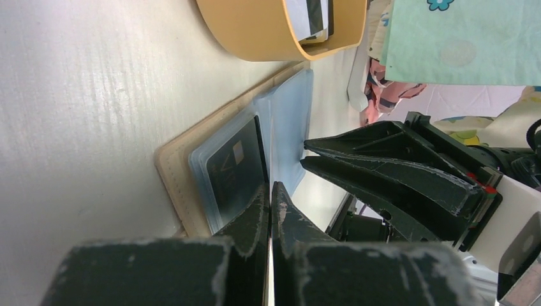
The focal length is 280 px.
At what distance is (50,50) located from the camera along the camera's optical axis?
72 mm

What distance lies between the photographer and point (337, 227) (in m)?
0.429

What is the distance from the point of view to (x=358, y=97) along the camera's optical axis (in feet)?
1.335

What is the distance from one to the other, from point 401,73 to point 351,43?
127mm

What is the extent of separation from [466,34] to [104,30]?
0.356 m

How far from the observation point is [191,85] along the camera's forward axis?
0.120 metres

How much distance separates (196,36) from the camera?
119 millimetres

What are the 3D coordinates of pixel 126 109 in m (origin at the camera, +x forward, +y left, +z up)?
(0.093, 0.051, 0.015)

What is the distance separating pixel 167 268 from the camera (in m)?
0.031

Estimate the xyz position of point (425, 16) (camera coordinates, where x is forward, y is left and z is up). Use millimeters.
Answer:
(321, -177, 162)

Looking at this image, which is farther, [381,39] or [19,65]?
[381,39]

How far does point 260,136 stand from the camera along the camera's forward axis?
0.542ft

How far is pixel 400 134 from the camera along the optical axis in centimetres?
22.1

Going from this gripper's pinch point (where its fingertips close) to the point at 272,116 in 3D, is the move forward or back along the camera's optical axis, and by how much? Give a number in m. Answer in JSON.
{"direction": "forward", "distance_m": 0.029}

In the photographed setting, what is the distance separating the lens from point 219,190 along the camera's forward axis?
13.0 centimetres

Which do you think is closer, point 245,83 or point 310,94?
point 245,83

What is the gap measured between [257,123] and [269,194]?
0.169 feet

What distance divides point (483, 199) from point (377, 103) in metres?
0.406

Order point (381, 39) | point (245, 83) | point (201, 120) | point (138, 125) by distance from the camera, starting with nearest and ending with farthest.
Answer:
1. point (138, 125)
2. point (201, 120)
3. point (245, 83)
4. point (381, 39)

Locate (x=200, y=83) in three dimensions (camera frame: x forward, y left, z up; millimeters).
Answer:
(125, 34, 32)

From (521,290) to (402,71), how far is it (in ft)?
0.831

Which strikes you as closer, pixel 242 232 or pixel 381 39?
pixel 242 232

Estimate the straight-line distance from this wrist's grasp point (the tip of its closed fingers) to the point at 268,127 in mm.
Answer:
44

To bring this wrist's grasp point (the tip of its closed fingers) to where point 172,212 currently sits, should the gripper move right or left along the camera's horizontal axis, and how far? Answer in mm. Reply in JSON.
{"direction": "left", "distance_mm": 42}

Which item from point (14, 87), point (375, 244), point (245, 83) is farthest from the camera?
point (245, 83)

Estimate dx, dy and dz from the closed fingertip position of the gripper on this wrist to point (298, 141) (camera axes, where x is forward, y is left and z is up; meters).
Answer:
(0.078, -0.022, 0.029)

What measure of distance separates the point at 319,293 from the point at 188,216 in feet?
0.336
